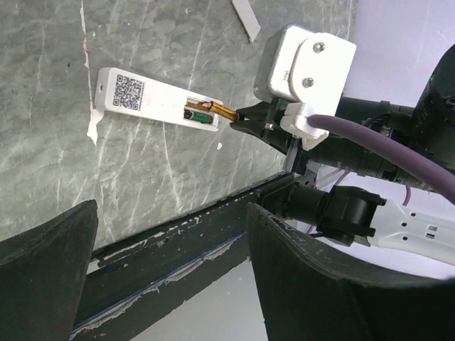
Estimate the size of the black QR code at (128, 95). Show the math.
Real size ≈ 2.5 cm
Opposite edges: (126, 108), (131, 78)
Size in the image = √((131 − 126)² + (108 − 78)²) = 30 px
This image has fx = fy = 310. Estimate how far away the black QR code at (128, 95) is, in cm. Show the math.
Depth = focal length × real size / size in the image = 310 × 2.5 / 30 = 25.8 cm
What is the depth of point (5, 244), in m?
0.090
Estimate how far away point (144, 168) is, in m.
0.317
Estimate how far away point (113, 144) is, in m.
0.286
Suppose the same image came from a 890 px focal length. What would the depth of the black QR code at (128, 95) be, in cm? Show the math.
Depth = focal length × real size / size in the image = 890 × 2.5 / 30 = 74.2 cm
